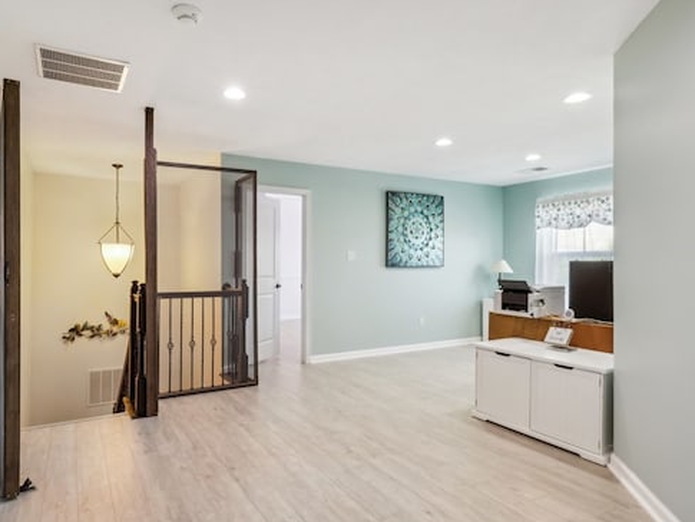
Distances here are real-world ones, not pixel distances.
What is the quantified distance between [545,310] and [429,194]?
3.12 m

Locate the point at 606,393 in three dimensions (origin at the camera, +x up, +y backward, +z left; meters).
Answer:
(-0.80, -2.86, -1.54)

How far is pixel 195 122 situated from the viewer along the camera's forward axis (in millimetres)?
3877

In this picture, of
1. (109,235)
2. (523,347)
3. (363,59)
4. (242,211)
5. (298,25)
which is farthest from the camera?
(109,235)

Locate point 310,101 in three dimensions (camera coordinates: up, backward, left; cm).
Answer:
(121, -347, 29)

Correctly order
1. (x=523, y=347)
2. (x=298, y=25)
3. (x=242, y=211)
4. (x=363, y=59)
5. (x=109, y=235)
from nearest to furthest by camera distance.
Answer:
(x=298, y=25) → (x=363, y=59) → (x=523, y=347) → (x=242, y=211) → (x=109, y=235)

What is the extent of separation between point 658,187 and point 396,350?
14.2 feet

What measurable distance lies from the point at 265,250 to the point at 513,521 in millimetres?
4396

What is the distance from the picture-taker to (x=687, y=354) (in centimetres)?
210

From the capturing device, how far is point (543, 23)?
97.9 inches

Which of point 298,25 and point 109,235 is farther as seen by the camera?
point 109,235

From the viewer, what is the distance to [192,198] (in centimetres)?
634

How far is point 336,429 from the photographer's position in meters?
3.41

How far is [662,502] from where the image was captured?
2258 mm

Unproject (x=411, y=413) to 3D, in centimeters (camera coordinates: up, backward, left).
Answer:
(-127, -381, -52)

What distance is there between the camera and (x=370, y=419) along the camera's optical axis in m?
3.65

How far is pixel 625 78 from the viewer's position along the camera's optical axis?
106 inches

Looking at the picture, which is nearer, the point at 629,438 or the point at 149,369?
the point at 629,438

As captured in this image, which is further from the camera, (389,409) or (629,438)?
(389,409)

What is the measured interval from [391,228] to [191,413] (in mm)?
3630

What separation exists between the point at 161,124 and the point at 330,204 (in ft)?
7.87

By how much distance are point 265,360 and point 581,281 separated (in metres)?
3.66

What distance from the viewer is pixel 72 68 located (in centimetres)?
269
